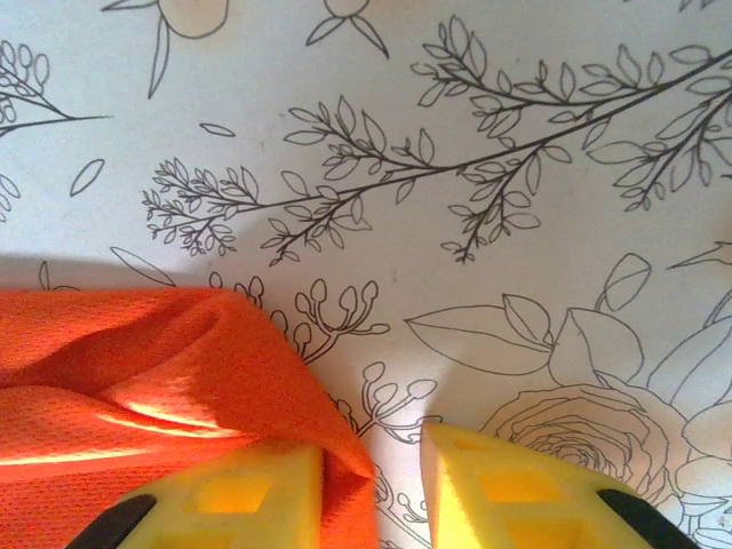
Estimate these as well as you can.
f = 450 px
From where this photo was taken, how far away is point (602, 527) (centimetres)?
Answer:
Roughly 5.5 centimetres.
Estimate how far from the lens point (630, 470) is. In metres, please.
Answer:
Approximately 0.087 metres.
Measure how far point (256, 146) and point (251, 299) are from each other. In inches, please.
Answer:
Estimated: 1.1 inches.
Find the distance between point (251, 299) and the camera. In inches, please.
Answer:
I'd estimate 3.3 inches.
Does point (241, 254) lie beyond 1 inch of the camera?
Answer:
yes
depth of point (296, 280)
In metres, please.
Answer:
0.081 metres from the camera.
